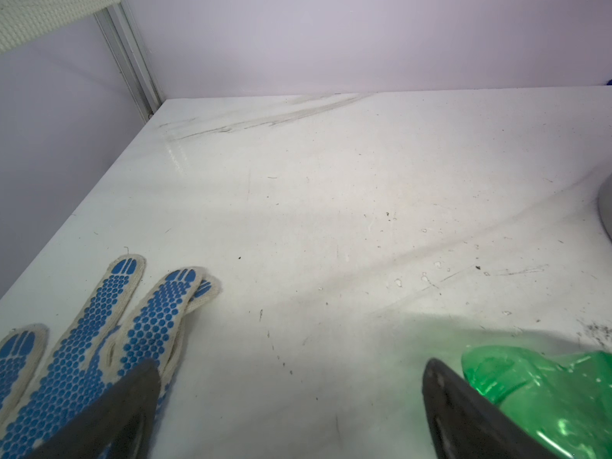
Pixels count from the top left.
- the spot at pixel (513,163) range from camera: 0.260 m
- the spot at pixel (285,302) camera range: 0.179 m
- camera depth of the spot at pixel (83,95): 0.291 m
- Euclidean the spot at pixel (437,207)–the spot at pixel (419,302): 0.089 m
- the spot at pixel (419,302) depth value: 0.176 m
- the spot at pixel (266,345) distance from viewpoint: 0.162 m
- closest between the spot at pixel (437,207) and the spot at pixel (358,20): the spot at pixel (437,207)
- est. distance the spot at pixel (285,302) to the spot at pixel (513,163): 0.252 m
